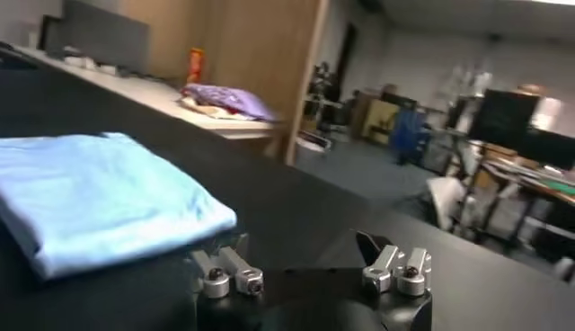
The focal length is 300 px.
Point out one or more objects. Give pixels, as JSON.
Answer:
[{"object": "folded T-shirt", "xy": [99, 198]}]

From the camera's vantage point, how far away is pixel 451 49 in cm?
598.9

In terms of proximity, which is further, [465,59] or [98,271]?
[465,59]

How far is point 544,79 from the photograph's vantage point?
18.002ft

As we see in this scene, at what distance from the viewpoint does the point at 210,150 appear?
1.877 ft

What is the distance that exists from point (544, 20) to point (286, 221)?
22.974 feet

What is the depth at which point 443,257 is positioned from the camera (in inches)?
15.68

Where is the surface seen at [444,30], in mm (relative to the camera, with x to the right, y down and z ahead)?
(3152, -2861, 5976)

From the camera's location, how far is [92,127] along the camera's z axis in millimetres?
519

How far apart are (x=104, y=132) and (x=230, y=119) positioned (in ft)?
1.552

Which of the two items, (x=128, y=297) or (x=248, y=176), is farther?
(x=248, y=176)

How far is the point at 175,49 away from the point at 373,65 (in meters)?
5.841

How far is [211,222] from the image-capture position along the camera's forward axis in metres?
0.300

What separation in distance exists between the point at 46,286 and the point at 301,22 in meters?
1.377

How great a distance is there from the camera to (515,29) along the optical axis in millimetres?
5380

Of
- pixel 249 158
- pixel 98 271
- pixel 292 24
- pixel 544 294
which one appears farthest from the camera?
pixel 292 24

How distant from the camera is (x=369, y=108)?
558.4 centimetres

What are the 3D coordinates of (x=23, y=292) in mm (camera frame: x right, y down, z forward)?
(-179, 82, 197)
